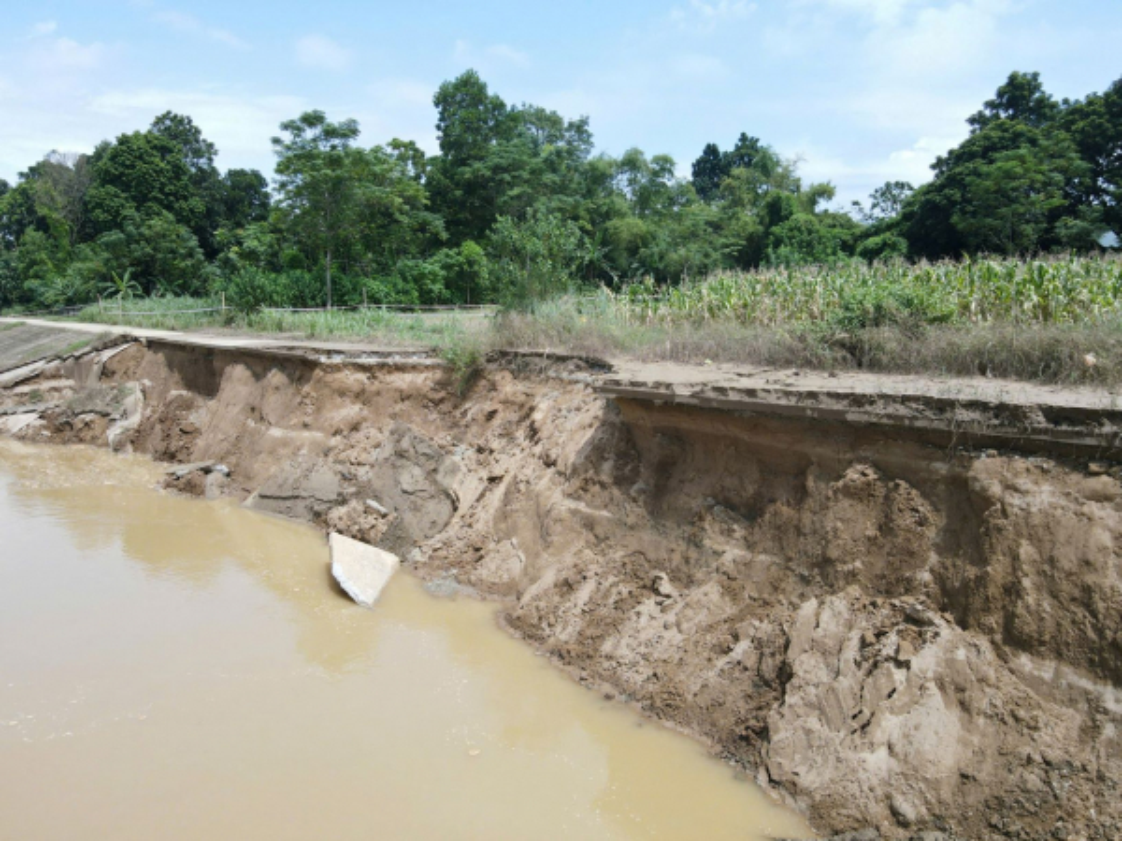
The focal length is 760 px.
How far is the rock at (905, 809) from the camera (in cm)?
390.3
